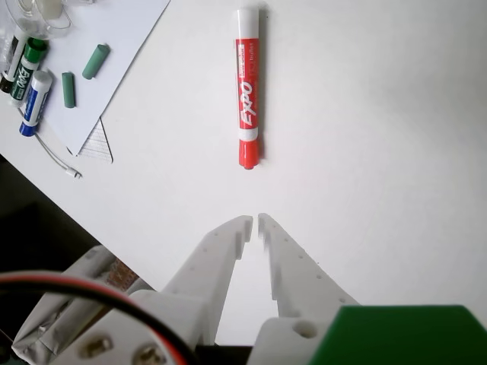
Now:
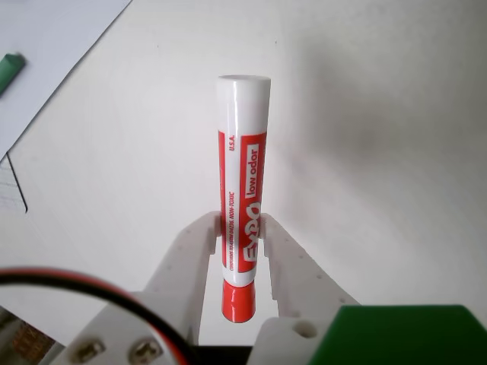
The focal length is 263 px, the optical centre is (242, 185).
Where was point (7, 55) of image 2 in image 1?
[98, 45]
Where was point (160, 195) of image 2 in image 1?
[198, 146]
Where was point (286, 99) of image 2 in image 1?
[283, 60]
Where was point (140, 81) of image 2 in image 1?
[180, 56]
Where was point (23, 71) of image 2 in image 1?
[109, 56]
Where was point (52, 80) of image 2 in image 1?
[126, 61]
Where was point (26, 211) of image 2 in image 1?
[112, 162]
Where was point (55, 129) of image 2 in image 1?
[129, 97]
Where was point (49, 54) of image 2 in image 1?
[123, 42]
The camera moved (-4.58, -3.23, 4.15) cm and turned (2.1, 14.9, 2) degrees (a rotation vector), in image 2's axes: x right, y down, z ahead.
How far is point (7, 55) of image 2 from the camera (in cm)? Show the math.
In image 1: (98, 45)
Lens distortion: too large to triangulate
Depth: about 14.8 cm
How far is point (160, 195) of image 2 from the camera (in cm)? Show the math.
In image 1: (198, 146)
Lens distortion: small
Corrected for the turn = (198, 146) rotated by (-2.1, -14.9, -2) degrees = (122, 156)
Shift in y = 156 - 195 = -39 px
Pixels from centre = 156 - 185 = -29 px
Depth = (focal length * move down - pixels from centre * move ahead) / shift = (263 * (-3.23) - (-29) * 4.15) / (-39) = (-849.49 - (-120.35)) / (-39) = -729.14 / (-39) = 18.7 cm
